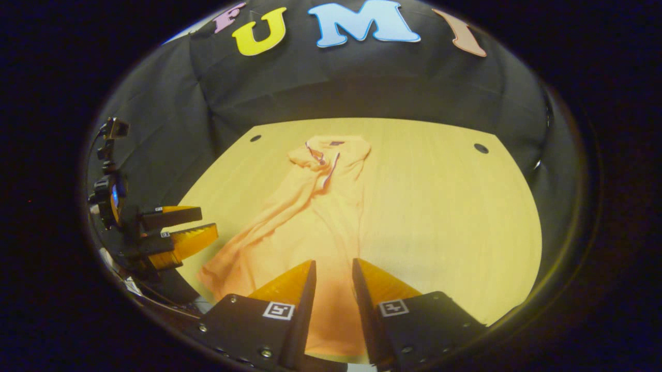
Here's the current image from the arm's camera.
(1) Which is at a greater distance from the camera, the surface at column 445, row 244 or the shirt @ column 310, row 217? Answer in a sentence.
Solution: Of the surface at column 445, row 244 and the shirt @ column 310, row 217, the more remote from the camera is the shirt @ column 310, row 217.
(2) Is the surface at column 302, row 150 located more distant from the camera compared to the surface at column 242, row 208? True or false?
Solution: true
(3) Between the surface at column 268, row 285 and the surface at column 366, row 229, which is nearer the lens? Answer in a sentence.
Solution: The surface at column 366, row 229 and the surface at column 268, row 285 differ in depth, and the closer of them is the surface at column 268, row 285.
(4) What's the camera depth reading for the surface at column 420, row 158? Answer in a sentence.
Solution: The surface at column 420, row 158 sits 0.358 meters from the camera.
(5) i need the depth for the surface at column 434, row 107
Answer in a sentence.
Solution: From the look of it, the surface at column 434, row 107 is 0.449 meters from the camera.
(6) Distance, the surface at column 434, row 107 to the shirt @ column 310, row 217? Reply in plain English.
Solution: Straight-line distance, the surface at column 434, row 107 to the shirt @ column 310, row 217: 0.591 meters.
